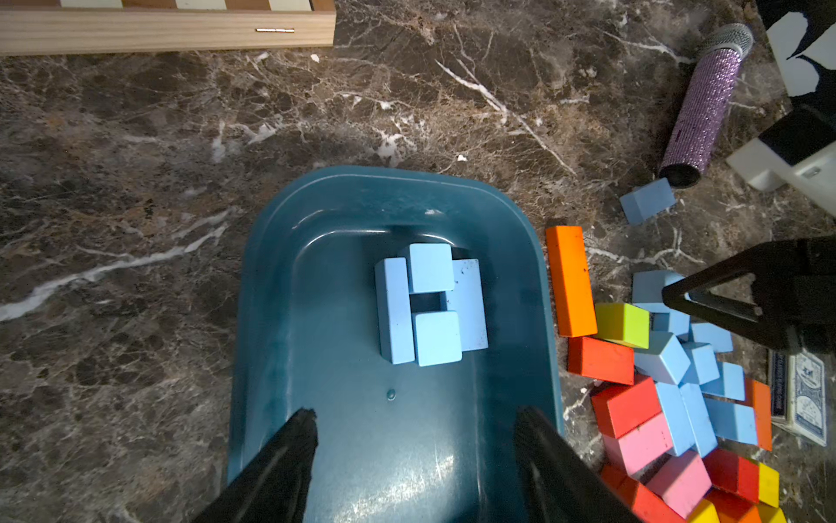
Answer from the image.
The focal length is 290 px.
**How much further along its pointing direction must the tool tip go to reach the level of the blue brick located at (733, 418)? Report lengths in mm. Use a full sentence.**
Measured along the approach axis, the fingertips are short of the blue brick located at (733, 418) by 114 mm.

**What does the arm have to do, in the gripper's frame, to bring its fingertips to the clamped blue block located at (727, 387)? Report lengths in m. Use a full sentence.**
The gripper should go 0.29 m right, 0.14 m down and 0.13 m forward.

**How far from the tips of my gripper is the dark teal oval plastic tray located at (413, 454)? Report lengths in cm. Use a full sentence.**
The straight-line distance between the gripper tips and the dark teal oval plastic tray located at (413, 454) is 13 cm.

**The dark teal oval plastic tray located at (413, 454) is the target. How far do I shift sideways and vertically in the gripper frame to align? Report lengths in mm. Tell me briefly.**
Shift 2 mm right and 114 mm down.

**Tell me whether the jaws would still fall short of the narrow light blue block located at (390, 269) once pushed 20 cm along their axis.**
no

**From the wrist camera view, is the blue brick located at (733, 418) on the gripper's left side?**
no

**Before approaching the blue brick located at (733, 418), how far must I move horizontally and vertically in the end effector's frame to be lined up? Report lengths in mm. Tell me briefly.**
Move the gripper 297 mm right and 160 mm down.

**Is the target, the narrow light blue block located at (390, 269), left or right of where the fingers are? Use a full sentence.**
For alignment with the narrow light blue block located at (390, 269), the direction of travel is left.

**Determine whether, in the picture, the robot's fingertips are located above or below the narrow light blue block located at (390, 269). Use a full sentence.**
The robot's fingertips appear below the narrow light blue block located at (390, 269) in the picture.

